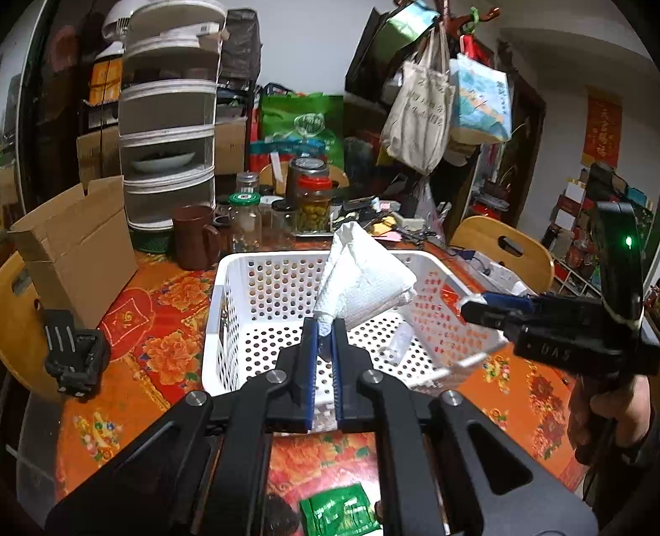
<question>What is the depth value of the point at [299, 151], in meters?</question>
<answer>Roughly 1.001 meters</answer>
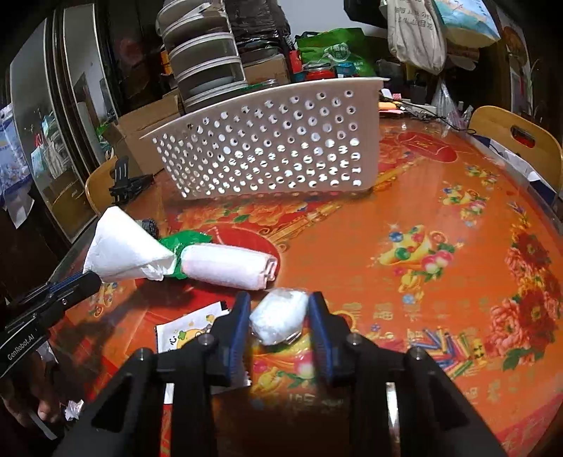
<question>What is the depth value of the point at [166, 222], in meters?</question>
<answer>Roughly 0.284 meters</answer>
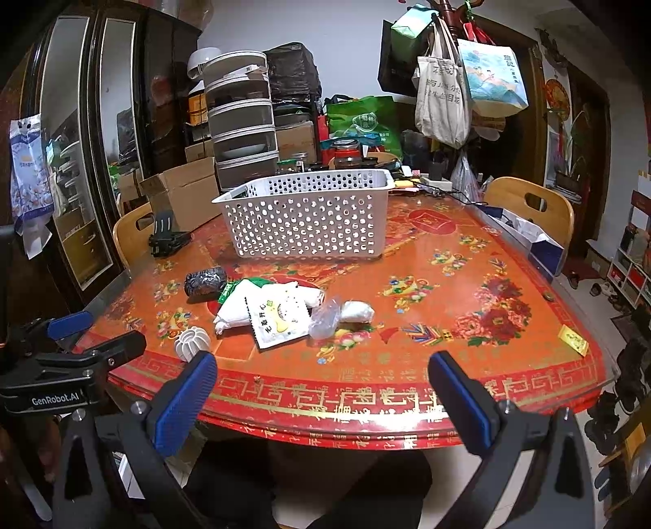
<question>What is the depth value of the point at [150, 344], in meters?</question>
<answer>Roughly 0.284 meters</answer>
